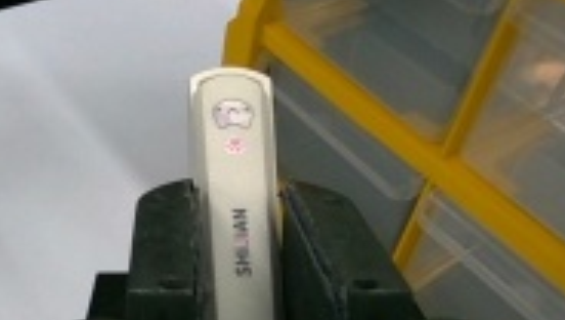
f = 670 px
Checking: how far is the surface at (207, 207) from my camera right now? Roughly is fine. 9 centimetres
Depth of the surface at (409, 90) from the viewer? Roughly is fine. 30 centimetres
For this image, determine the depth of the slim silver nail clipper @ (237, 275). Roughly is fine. 9 centimetres
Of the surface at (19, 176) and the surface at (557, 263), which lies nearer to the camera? the surface at (557, 263)
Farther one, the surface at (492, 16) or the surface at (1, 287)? the surface at (1, 287)
